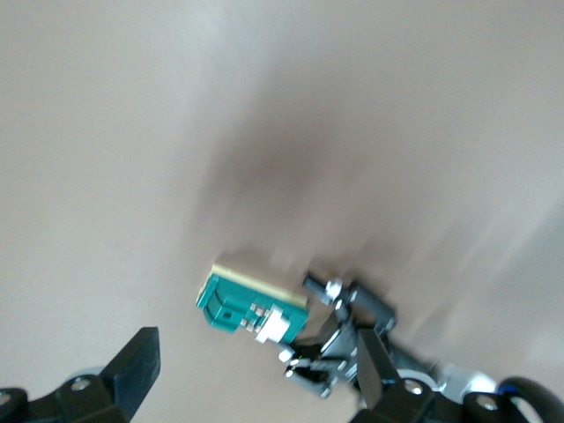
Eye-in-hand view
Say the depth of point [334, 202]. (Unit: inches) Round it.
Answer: 14
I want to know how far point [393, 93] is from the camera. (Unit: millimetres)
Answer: 319
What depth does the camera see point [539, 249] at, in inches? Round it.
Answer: 16
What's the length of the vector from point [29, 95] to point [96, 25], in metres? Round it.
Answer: 0.09
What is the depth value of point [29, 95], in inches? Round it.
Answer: 12
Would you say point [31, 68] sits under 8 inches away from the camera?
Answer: No
